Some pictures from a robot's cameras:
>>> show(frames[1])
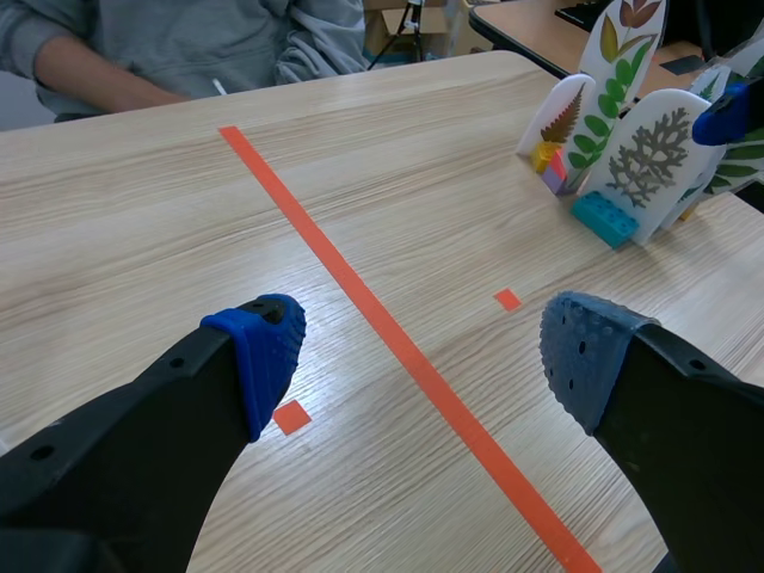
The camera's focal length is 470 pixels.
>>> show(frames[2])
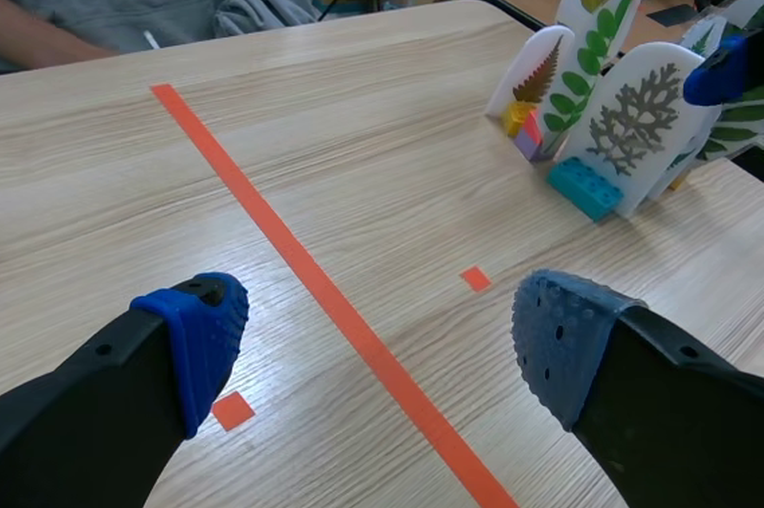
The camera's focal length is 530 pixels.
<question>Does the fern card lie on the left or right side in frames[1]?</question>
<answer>Right.</answer>
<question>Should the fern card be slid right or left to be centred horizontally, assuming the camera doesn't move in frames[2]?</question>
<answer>Left.</answer>
